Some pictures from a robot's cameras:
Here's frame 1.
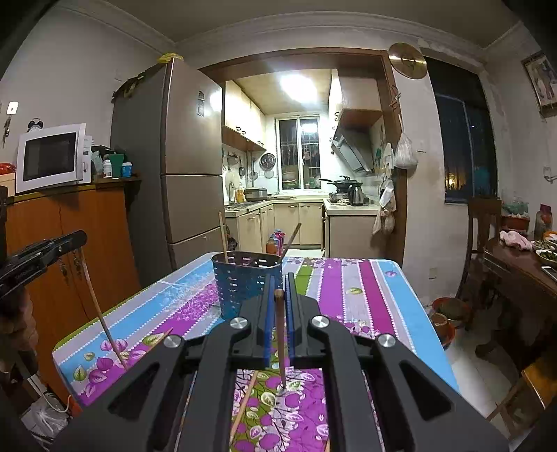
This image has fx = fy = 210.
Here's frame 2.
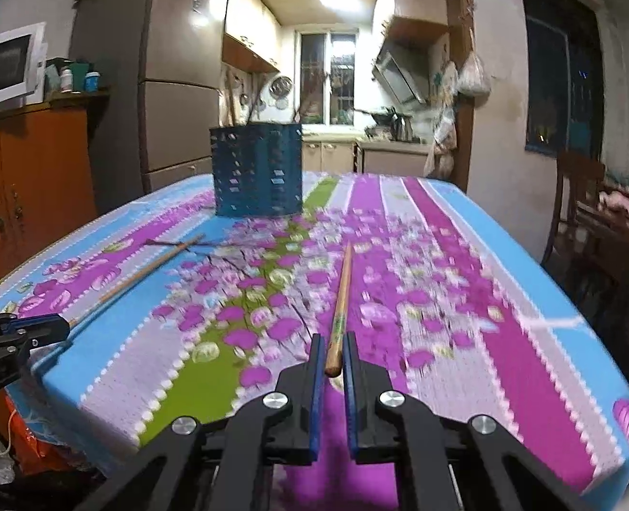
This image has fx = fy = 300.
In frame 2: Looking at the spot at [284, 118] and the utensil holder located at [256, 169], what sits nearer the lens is the utensil holder located at [256, 169].
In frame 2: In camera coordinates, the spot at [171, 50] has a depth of 84.9 cm.
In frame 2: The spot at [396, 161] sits 169.4 cm from the camera.
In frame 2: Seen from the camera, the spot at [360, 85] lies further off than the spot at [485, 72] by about 206.8 cm.
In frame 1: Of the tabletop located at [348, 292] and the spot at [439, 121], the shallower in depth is the tabletop located at [348, 292].
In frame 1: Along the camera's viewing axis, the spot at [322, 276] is 63.8 cm out.
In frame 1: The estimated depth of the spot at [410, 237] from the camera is 137.3 cm.
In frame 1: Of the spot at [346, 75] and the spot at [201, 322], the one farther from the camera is the spot at [346, 75].
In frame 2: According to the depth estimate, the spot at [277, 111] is 334.8 cm from the camera.
